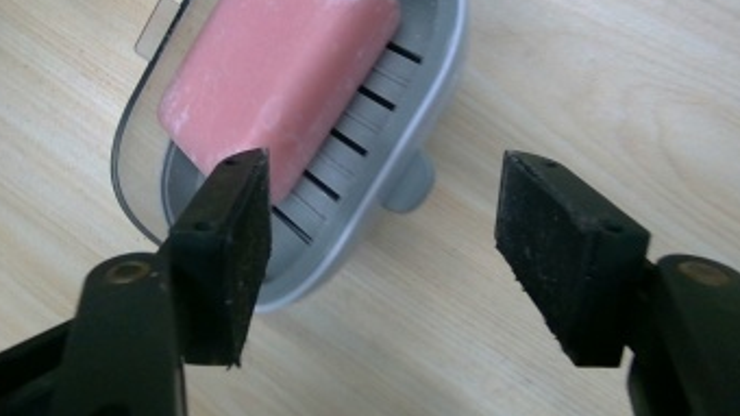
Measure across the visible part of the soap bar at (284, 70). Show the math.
True size ≈ 5.4 cm
Edges: (207, 22), (344, 107)
Size in the image = √((344 - 207)² + (107 - 22)²) = 161 px
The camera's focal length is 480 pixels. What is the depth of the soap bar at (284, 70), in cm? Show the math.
Depth = focal length × true size / size in the image = 480 × 5.4 / 161 = 16.1 cm
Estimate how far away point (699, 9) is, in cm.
17.6
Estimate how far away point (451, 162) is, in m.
0.190
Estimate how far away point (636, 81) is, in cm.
17.9
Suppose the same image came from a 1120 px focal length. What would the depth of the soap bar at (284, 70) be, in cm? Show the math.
Depth = focal length × true size / size in the image = 1120 × 5.4 / 161 = 37.6 cm
